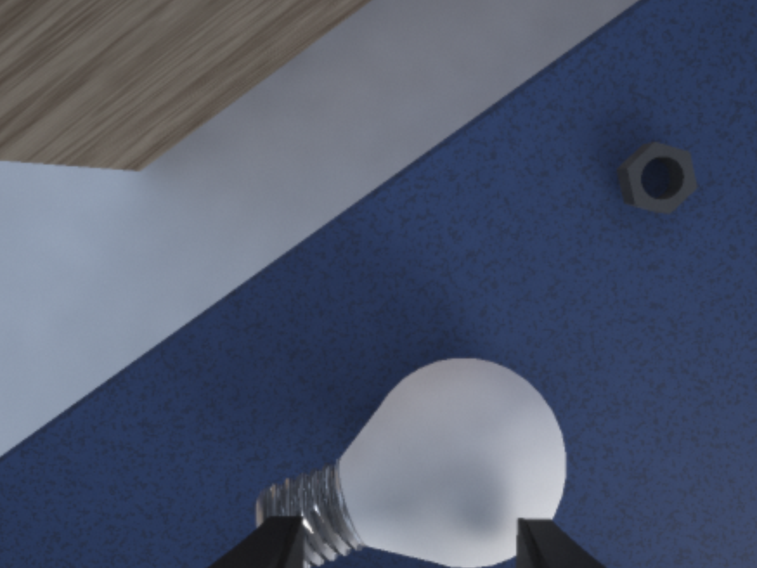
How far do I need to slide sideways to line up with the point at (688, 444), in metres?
0.092 m to the right

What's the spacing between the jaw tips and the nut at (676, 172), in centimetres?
13.3 cm

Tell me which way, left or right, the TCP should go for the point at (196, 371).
left

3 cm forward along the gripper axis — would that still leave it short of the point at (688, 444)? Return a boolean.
true

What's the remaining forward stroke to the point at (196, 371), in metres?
0.061 m

